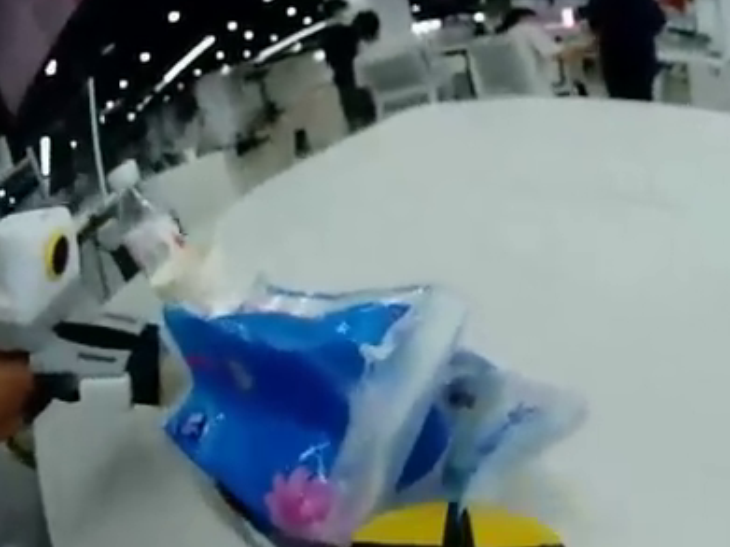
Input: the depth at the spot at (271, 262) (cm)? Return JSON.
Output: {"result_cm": 44.7}
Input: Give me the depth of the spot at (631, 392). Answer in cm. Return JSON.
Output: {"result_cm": 16.2}
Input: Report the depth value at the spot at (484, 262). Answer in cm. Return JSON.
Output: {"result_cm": 30.7}
